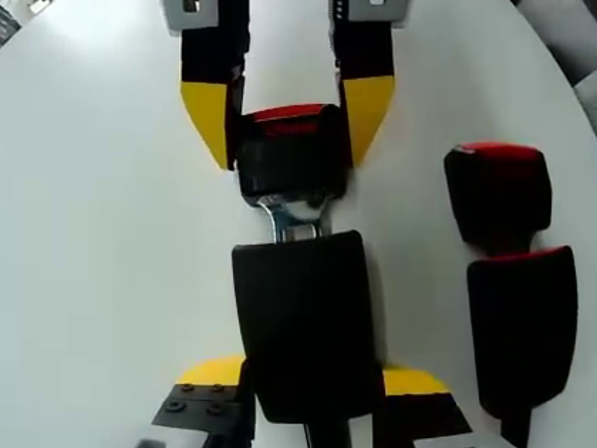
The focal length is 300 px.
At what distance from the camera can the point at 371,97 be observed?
0.11 meters

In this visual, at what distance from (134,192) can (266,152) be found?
9.0 centimetres

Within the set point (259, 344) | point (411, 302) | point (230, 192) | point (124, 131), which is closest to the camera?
point (259, 344)

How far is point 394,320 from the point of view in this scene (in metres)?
0.13

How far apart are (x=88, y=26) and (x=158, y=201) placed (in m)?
0.28

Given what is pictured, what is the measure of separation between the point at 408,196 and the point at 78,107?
0.837ft

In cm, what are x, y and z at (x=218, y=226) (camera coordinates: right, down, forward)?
(-4.0, 0.2, 14.8)

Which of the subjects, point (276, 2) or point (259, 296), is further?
point (276, 2)

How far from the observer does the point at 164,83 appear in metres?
0.18

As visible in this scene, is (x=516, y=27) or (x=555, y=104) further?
(x=516, y=27)

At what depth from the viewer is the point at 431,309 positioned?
12.7 centimetres

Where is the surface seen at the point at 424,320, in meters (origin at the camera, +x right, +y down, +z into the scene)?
(0.058, 0.045, 0.126)

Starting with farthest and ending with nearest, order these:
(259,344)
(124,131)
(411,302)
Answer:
(124,131)
(411,302)
(259,344)

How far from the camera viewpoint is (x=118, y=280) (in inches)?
5.75

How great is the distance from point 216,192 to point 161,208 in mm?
34

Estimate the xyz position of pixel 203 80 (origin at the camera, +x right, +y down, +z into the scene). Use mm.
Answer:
(-39, -57, 108)

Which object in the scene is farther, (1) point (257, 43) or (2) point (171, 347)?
(1) point (257, 43)

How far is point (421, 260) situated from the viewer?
133mm

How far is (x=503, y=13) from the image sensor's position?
174 mm

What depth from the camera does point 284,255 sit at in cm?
11.0

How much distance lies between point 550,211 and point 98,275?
24.5 cm

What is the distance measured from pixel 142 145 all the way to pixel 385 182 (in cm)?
14.6

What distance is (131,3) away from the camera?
225 millimetres
